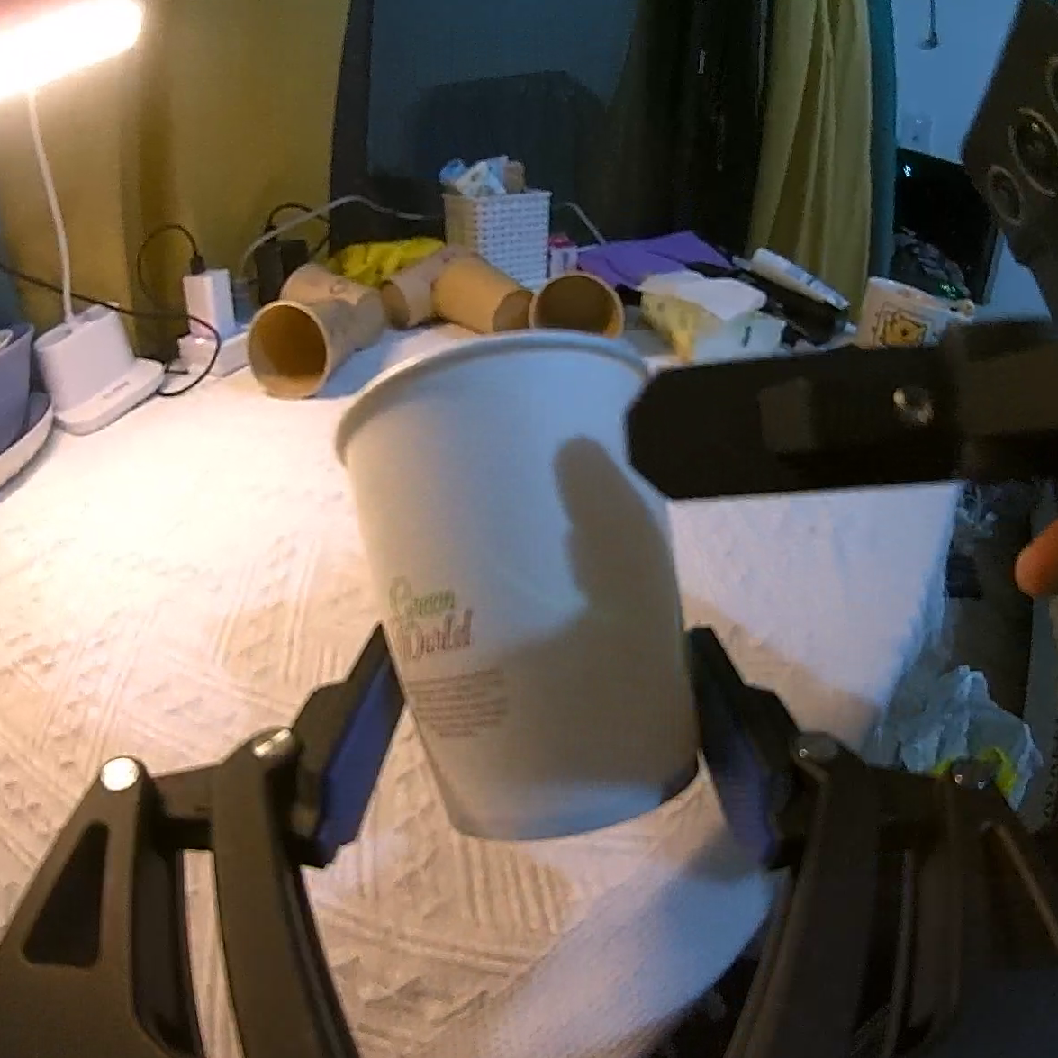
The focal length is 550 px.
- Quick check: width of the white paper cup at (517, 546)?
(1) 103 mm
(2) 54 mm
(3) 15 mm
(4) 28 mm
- 2
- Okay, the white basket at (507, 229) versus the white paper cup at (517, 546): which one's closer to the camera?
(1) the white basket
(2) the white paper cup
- 2
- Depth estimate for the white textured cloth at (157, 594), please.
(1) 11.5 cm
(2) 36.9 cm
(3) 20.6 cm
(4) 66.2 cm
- 3
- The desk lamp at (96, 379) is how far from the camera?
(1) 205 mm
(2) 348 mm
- 2
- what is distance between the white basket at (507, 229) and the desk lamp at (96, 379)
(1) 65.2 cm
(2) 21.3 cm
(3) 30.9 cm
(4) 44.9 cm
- 4
